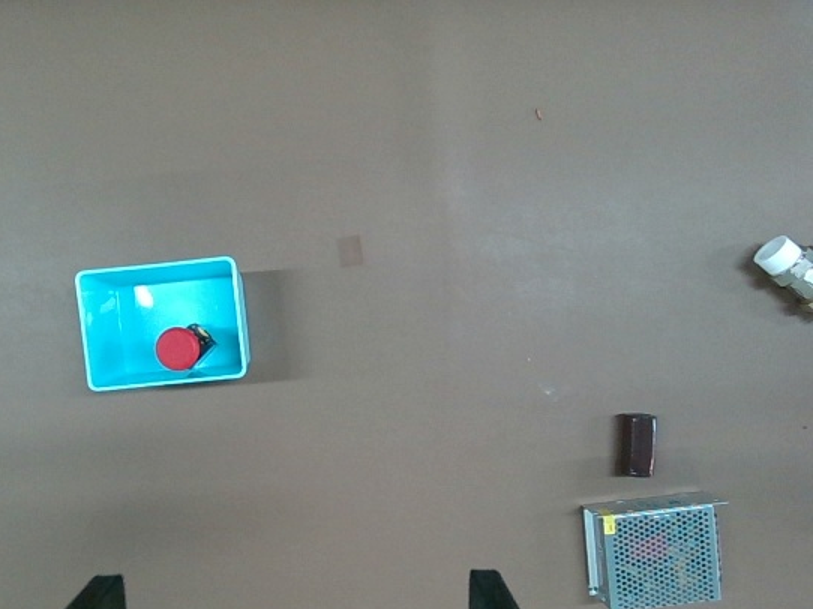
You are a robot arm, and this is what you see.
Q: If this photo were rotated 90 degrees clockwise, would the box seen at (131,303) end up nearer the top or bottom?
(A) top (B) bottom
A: (A) top
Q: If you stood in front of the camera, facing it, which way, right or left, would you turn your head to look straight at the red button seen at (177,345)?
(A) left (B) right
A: (B) right
